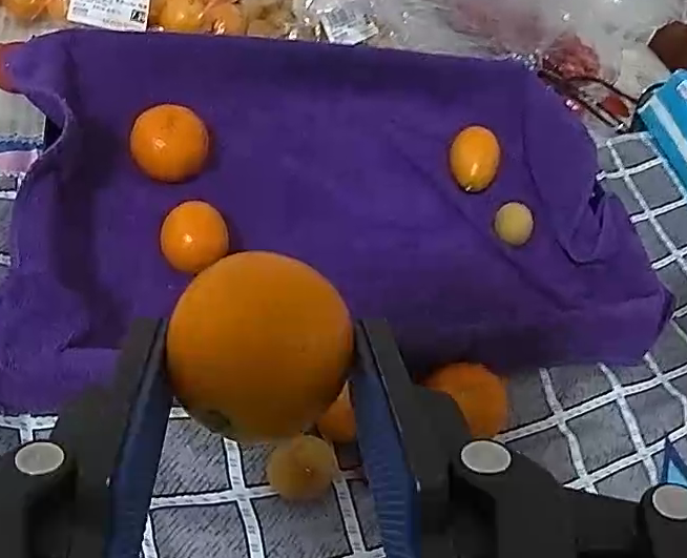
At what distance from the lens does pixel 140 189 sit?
318 millimetres

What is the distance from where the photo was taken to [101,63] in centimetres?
32.9

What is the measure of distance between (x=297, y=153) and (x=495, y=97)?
16.2 cm

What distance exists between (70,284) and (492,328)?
0.188 metres

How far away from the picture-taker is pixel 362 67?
39.9 centimetres

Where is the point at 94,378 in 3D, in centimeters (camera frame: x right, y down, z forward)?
(-9.2, 4.0, 22.9)

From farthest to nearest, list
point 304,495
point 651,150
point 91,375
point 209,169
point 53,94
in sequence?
point 651,150 → point 209,169 → point 53,94 → point 304,495 → point 91,375

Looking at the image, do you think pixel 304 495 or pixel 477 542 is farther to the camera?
pixel 304 495

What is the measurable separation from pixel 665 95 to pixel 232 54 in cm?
34.7

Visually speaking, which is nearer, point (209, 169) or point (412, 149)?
point (209, 169)

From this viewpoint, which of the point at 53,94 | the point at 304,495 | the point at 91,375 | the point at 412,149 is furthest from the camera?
the point at 412,149

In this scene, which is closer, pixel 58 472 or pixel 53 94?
pixel 58 472

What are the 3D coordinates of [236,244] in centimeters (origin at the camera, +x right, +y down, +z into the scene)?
(-5.3, -1.7, 31.8)

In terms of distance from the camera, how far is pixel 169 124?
31.0 centimetres

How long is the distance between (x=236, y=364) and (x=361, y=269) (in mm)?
236

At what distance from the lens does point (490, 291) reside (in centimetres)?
35.4

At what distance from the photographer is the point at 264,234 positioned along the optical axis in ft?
1.076

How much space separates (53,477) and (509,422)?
0.276 meters

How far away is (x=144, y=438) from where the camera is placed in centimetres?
8.9

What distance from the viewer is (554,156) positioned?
41.5 cm

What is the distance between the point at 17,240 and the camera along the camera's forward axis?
0.794 ft

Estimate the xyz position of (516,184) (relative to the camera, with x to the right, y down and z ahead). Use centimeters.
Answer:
(11.4, -5.9, 41.3)

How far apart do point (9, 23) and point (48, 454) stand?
0.394 metres
